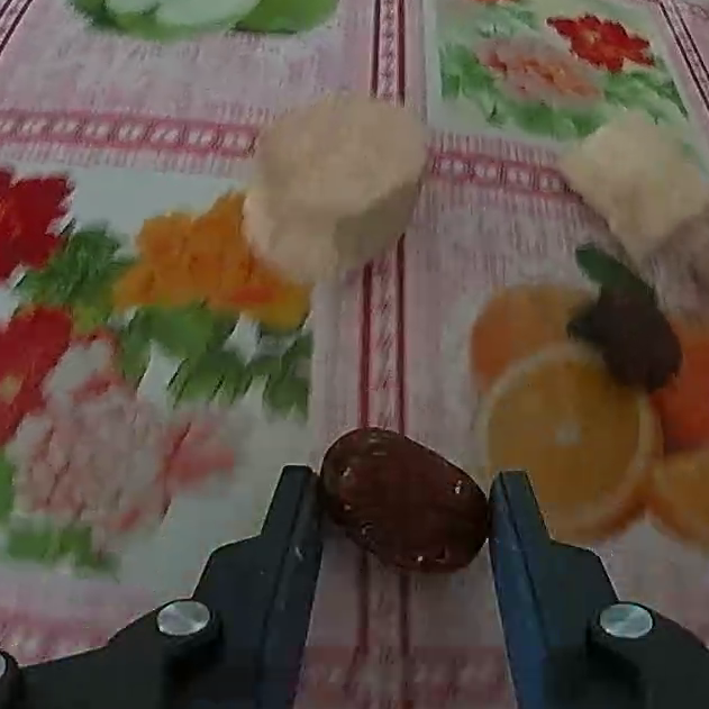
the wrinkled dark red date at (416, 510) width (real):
0.021m
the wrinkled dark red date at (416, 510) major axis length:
0.031m
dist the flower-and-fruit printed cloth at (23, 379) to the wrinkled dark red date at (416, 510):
0.084m
